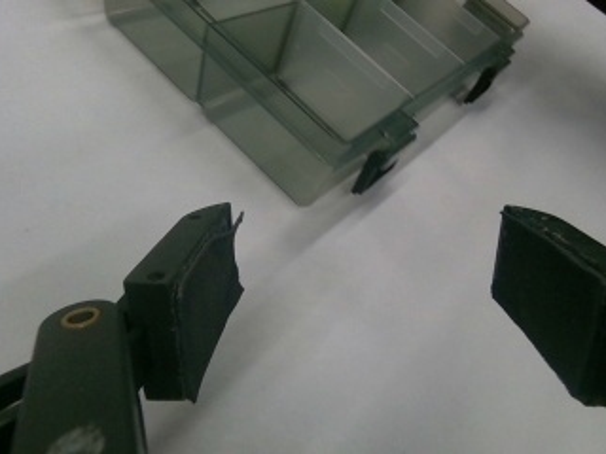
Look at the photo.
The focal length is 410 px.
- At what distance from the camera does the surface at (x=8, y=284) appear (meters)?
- 0.122m.
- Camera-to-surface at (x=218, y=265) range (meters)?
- 0.086m.
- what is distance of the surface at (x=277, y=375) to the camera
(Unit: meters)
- 0.131m.
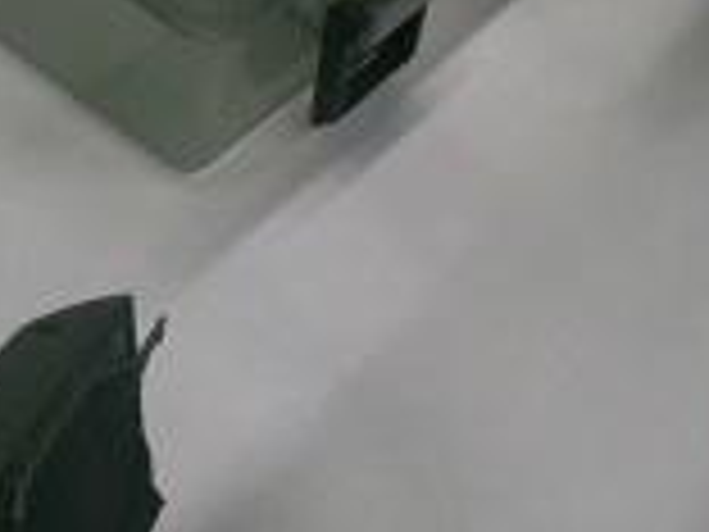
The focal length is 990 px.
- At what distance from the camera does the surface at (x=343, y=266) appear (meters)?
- 0.163m.
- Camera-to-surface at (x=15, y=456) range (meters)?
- 0.070m.
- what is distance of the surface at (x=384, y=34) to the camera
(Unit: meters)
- 0.164m.
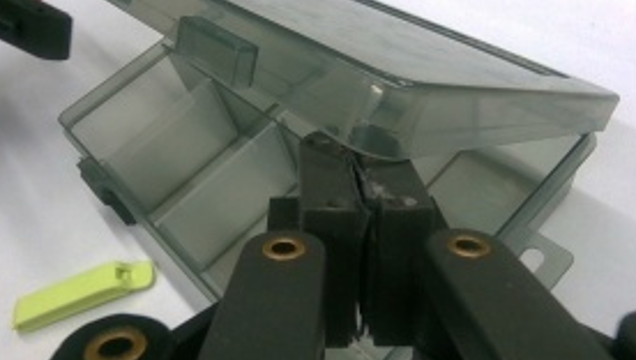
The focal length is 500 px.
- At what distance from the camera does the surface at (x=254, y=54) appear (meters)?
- 0.101m.
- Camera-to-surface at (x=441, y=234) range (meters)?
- 0.079m.
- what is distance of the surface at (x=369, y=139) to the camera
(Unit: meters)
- 0.089m.
